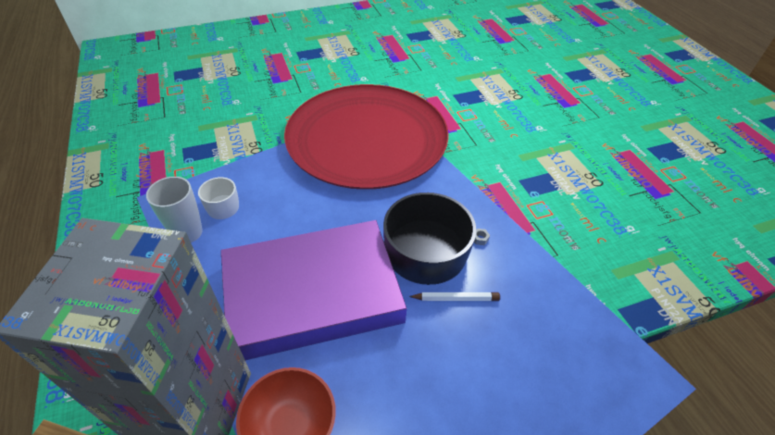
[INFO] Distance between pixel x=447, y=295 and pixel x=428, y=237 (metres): 0.094
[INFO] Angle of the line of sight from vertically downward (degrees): 42
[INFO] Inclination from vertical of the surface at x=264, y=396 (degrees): 40
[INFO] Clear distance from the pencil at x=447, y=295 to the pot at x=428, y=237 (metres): 0.013
